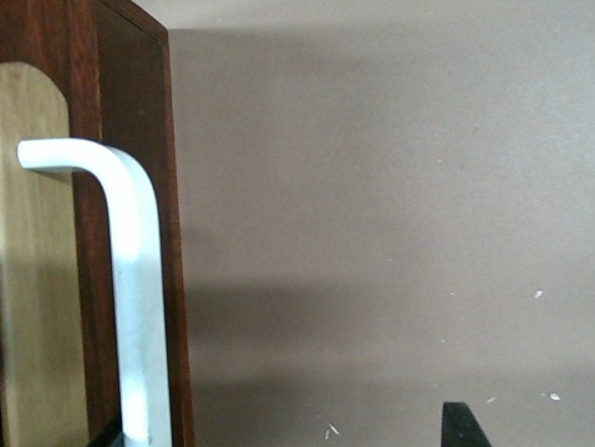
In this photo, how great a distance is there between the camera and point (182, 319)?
286mm

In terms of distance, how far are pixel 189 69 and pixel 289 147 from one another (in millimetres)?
76

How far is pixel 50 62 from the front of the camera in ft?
0.493

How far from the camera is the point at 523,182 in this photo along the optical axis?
243 millimetres

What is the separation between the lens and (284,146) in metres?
0.274

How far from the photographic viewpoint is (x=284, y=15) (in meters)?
0.274

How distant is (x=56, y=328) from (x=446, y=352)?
191mm

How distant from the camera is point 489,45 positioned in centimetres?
24.7

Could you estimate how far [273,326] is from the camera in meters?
0.276

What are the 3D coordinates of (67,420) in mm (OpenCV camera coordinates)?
(-65, 56, 139)

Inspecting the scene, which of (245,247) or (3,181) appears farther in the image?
(245,247)

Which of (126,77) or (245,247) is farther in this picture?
(245,247)

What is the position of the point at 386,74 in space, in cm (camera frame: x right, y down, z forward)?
(4.8, -8.0, 26.1)

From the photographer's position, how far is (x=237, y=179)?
281 mm

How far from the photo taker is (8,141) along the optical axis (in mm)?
133

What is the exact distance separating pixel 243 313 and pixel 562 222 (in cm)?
18.0

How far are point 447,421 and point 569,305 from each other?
0.459 ft

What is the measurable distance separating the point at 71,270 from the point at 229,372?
0.158 meters

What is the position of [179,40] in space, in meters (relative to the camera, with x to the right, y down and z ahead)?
(-0.068, -0.106, 0.289)

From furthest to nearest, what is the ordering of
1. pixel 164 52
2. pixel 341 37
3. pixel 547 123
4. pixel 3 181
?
pixel 164 52 > pixel 341 37 > pixel 547 123 > pixel 3 181

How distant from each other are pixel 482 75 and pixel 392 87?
47 millimetres

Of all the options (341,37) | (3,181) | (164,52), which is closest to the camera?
(3,181)

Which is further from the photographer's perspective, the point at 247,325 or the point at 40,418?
the point at 247,325
